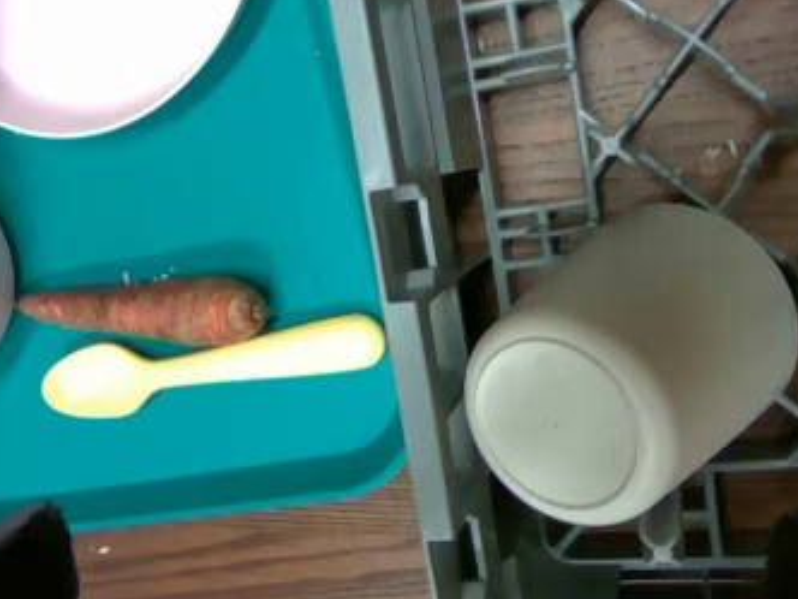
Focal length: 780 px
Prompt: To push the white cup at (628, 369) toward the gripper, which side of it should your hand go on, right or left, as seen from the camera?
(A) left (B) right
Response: B

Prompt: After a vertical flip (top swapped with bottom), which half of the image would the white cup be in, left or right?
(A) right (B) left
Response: A

